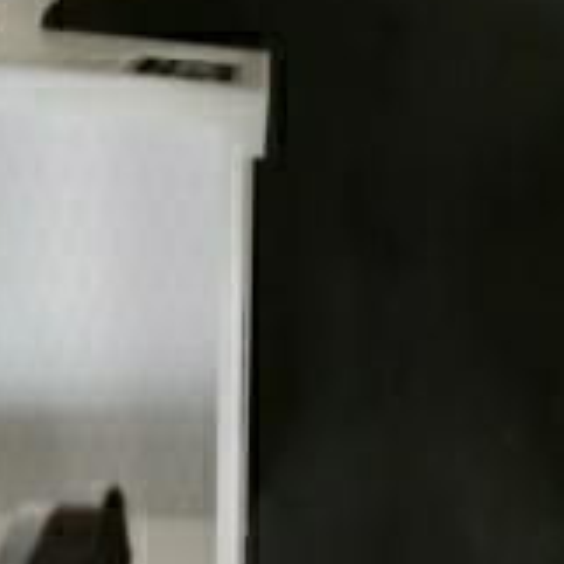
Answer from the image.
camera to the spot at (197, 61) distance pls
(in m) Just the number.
0.140
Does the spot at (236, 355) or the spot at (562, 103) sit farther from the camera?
spot at (562, 103)
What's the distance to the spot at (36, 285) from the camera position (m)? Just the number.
0.161
